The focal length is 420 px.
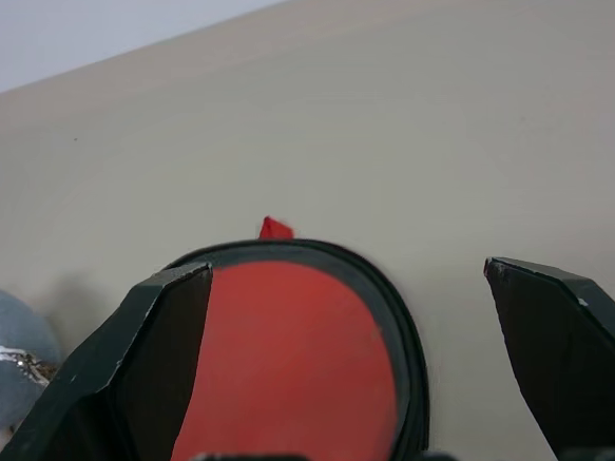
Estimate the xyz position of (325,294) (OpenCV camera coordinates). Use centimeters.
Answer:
(0.9, 3.1, 20.2)

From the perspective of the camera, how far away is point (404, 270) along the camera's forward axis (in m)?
0.199

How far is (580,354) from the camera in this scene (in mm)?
68

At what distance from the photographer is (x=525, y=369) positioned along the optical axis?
8.5cm

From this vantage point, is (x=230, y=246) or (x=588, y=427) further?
(x=230, y=246)

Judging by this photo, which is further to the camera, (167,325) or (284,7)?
(284,7)

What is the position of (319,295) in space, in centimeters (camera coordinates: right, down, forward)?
(0.6, 3.2, 20.2)

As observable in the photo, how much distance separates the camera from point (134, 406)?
0.061 meters

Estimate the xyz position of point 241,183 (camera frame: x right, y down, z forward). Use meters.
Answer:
(-0.045, -0.032, 0.279)

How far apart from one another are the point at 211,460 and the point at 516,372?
0.223 ft

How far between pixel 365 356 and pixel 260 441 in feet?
0.185

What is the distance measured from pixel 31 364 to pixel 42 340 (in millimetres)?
14

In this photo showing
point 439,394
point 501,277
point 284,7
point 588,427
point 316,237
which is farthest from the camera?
point 284,7

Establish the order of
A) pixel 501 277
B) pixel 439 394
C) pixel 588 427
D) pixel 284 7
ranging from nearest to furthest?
pixel 588 427
pixel 501 277
pixel 439 394
pixel 284 7

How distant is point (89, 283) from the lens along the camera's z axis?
0.256 m

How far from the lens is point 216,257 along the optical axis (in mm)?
238

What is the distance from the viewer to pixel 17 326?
0.203 m

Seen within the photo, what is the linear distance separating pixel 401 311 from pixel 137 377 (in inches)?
5.69

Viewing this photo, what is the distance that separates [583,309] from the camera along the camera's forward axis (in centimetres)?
6.8

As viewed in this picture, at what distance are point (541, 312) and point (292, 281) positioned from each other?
139 mm

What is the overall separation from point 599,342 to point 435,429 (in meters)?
0.104

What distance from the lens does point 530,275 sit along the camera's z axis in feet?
0.274

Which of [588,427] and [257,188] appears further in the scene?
[257,188]
